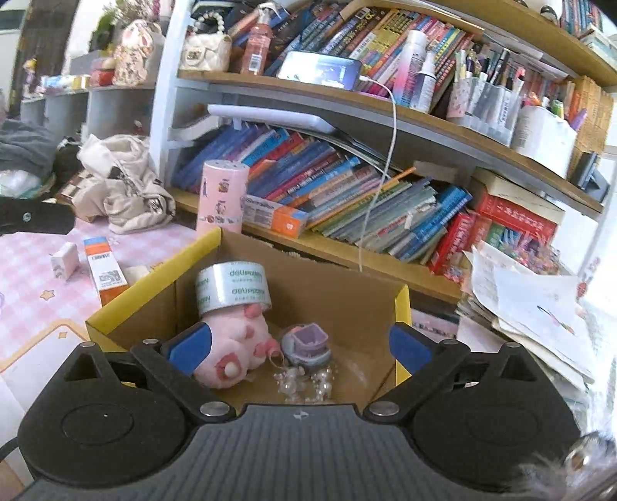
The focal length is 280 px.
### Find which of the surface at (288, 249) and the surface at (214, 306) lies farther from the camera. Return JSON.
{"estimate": "surface at (288, 249)"}

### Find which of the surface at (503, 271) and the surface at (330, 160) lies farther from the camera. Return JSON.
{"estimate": "surface at (330, 160)"}

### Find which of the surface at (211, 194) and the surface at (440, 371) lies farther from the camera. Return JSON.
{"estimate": "surface at (211, 194)"}

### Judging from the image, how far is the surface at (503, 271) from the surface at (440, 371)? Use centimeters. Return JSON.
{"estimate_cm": 47.2}

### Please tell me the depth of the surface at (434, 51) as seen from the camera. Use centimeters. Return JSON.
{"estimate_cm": 38.8}

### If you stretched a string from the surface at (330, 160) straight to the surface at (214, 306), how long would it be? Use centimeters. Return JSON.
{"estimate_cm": 38.4}

